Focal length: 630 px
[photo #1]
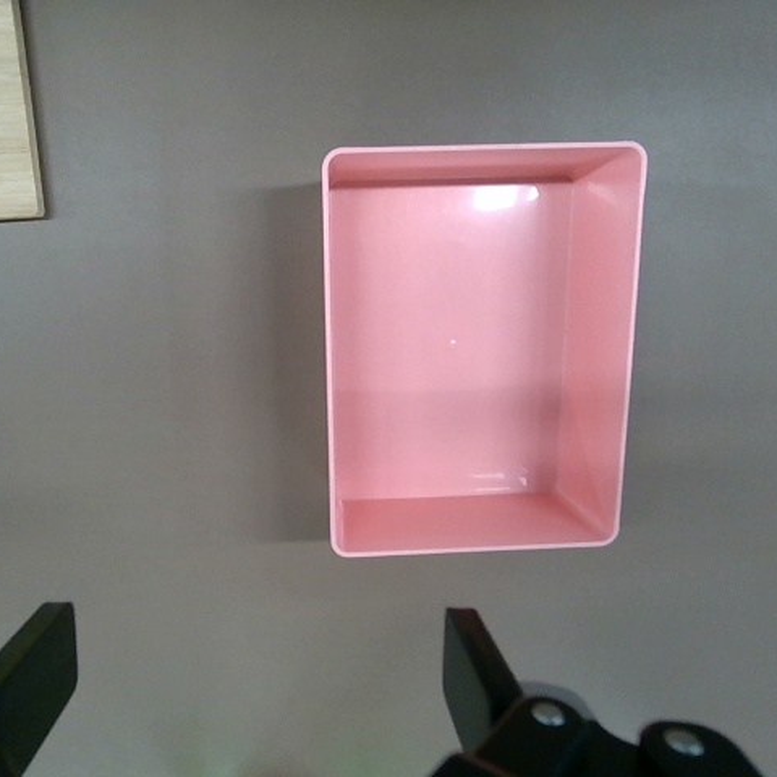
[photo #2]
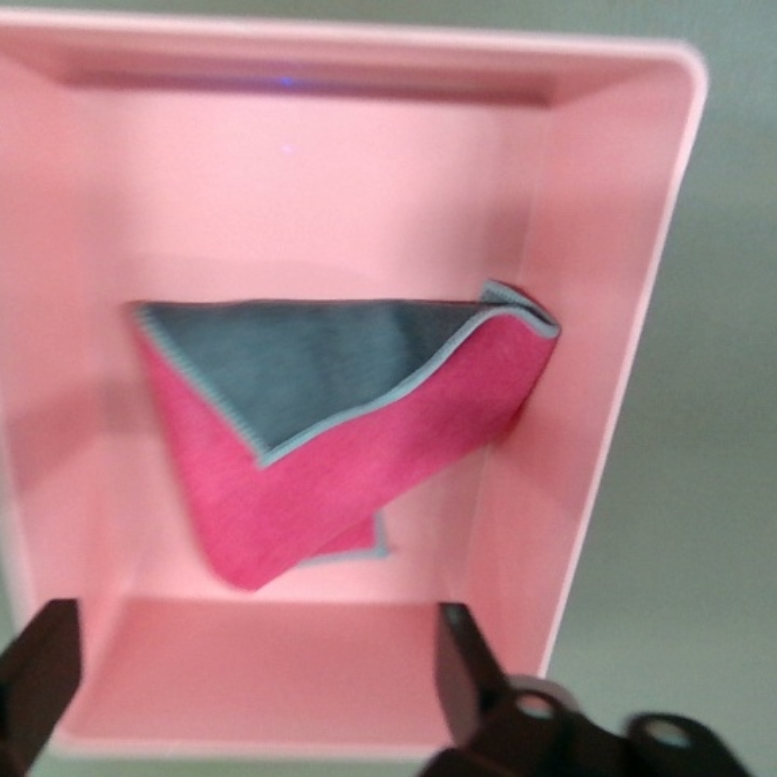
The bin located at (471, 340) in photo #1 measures twenty-six centimetres across.
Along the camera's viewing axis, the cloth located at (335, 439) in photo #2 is thirty-four centimetres out.
